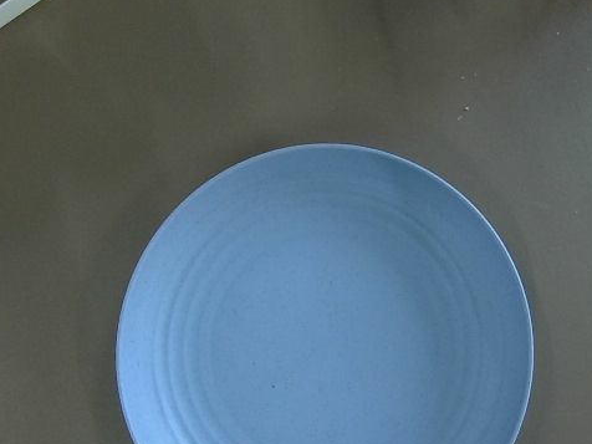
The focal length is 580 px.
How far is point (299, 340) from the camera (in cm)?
33.7
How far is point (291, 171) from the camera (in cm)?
33.0
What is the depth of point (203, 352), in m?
0.33
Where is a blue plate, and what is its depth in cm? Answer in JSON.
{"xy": [323, 355], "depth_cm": 33.7}
